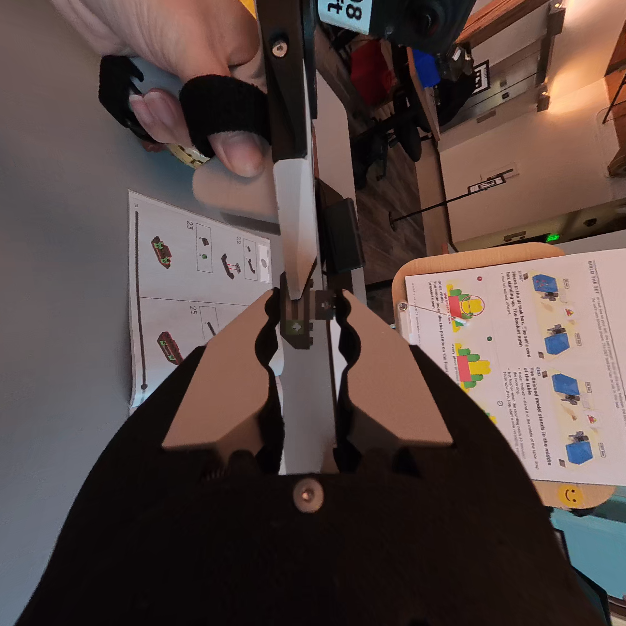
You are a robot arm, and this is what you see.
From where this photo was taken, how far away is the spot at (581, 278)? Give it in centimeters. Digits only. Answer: 34.2
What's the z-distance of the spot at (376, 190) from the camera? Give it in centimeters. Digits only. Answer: 289.3
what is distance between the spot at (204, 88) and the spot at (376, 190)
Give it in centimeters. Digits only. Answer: 315.0
